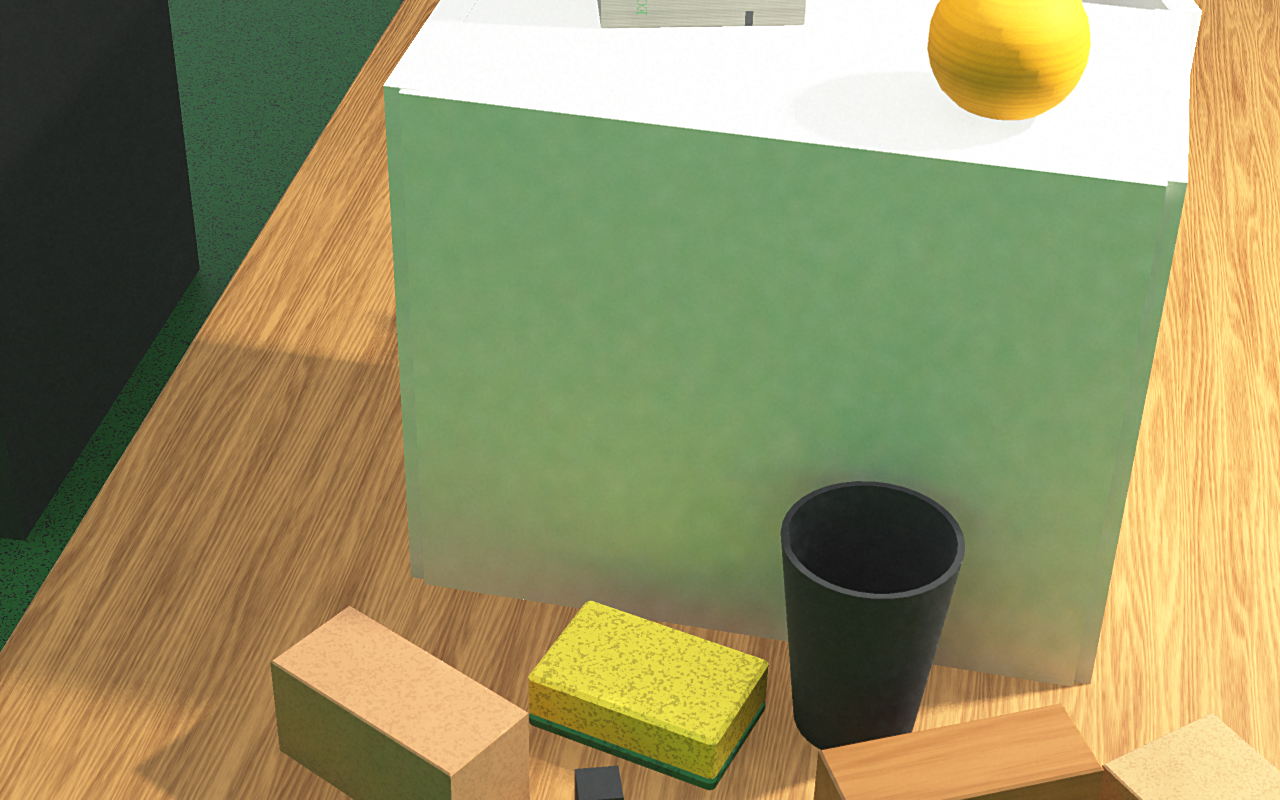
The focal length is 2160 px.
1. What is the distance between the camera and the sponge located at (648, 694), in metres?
Roughly 0.927 m.
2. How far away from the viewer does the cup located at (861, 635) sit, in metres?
Roughly 0.886 m.
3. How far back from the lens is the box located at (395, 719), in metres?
Roughly 0.878 m.
